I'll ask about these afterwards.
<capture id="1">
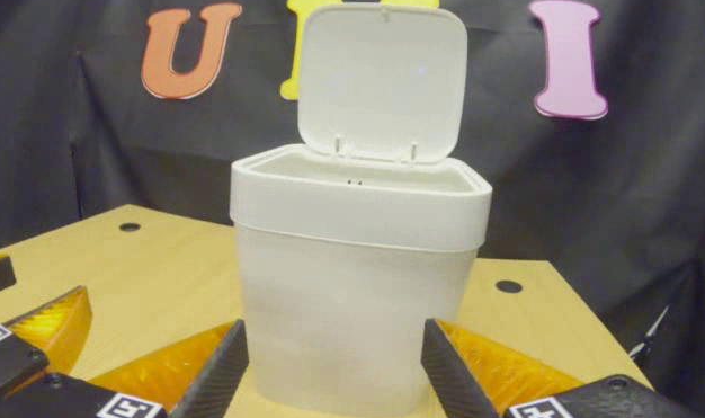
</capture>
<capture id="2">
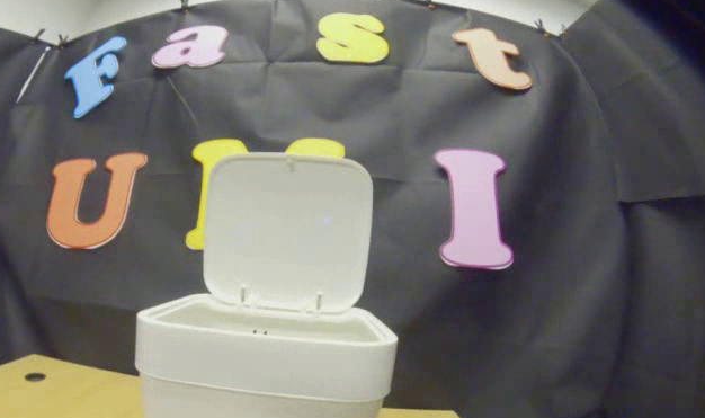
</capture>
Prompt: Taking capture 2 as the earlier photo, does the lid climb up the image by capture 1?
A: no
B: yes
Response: B

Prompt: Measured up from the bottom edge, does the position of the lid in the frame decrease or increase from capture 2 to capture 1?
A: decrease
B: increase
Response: B

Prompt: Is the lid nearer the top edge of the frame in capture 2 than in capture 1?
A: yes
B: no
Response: B

